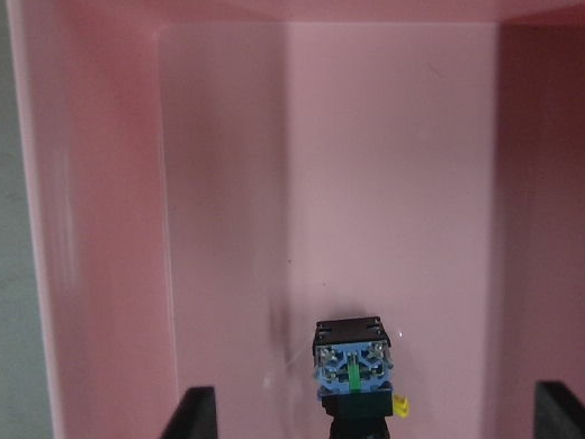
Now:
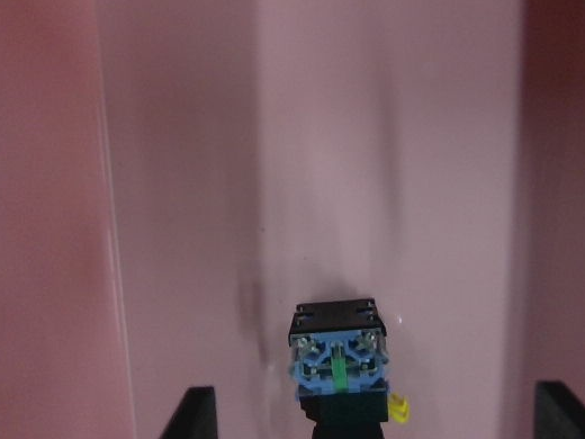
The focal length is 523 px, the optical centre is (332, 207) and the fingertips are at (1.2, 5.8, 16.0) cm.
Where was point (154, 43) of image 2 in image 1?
[205, 113]
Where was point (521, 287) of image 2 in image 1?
[498, 307]
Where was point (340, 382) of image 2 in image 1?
[354, 384]
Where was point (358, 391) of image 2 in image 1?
[369, 391]
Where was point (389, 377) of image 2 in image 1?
[393, 380]
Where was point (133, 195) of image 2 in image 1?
[185, 233]
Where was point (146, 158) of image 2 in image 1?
[196, 203]
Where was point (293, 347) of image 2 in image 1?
[316, 356]
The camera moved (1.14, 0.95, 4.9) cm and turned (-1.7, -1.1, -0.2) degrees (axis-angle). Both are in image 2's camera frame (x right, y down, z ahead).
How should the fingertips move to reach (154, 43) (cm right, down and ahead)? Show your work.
Same point in image 1: (205, 113)
Lens distortion: small
With the camera's turn undone = (205, 113) rotated by (1.7, 1.1, 0.2) degrees = (215, 97)
Shift in x = 215 - 154 = 61 px
Pixels from centre = 215 - 332 = -117 px
Depth = (focal length * move right - pixels from centre * move ahead) / shift = (523 * 1.14 - (-117) * 4.9) / 61 = (596.22 - (-573.3)) / 61 = 1169.52 / 61 = 19.2 cm
Right of the camera = (x - centre x) * depth / focal length = (154 - 332) * 19.2 / 523 = -6.5 cm
Down from the camera = (y - centre y) * depth / focal length = (43 - 207) * 19.2 / 523 = -6.0 cm
Offset = (right, down, depth) - fingertips = (-6.5, -6.0, 19.2) - (1.2, 5.8, 16.0) = (-7.7, -11.8, 3.2) cm
Between the fingers? no
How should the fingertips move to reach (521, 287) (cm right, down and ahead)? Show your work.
Same point in image 1: (498, 307)
Lens distortion: small
With the camera's turn undone = (498, 307) rotated by (1.7, 1.1, 0.2) degrees = (508, 292)
Shift in x = 508 - 521 = -13 px
Pixels from centre = 508 - 332 = 176 px
Depth = (focal length * move right - pixels from centre * move ahead) / shift = (523 * 1.14 - 176 * 4.9) / (-13) = (596.22 - 862.4) / (-13) = -266.18 / (-13) = 20.5 cm
Right of the camera = (x - centre x) * depth / focal length = (521 - 332) * 20.5 / 523 = 7.4 cm
Down from the camera = (y - centre y) * depth / focal length = (287 - 207) * 20.5 / 523 = 3.1 cm
Offset = (right, down, depth) - fingertips = (7.4, 3.1, 20.5) - (1.2, 5.8, 16.0) = (6.2, -2.7, 4.5) cm
Between the fingers? no
